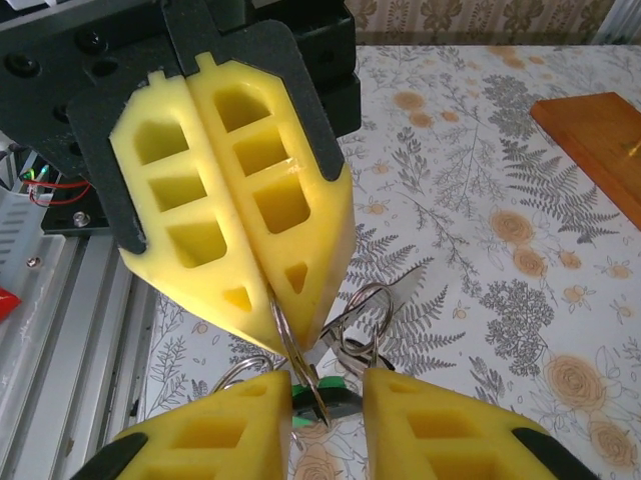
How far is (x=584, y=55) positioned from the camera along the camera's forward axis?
1.945ft

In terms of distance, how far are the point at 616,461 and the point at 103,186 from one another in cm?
33.2

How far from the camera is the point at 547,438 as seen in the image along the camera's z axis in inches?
2.37

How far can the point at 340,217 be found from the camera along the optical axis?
83 millimetres

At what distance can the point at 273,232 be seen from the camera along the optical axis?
0.089 meters

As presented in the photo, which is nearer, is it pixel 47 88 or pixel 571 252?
pixel 47 88

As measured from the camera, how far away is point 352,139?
442mm

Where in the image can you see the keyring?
(288,340)

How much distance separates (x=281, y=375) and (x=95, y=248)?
31.4 centimetres

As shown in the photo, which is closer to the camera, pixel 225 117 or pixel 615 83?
pixel 225 117

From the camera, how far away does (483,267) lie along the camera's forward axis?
1.125 feet

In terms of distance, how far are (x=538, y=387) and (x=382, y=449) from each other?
0.267 metres

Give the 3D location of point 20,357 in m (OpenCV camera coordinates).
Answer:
(-0.215, 0.084, 0.274)

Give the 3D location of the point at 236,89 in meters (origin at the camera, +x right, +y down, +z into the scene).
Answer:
(-0.019, -0.033, 0.086)

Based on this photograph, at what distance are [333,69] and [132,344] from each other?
0.257 metres

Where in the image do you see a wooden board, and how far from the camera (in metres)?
(601, 141), 0.435 metres

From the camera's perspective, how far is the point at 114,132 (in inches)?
3.29

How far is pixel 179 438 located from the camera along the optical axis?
6.3cm

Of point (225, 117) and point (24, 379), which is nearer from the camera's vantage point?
point (225, 117)
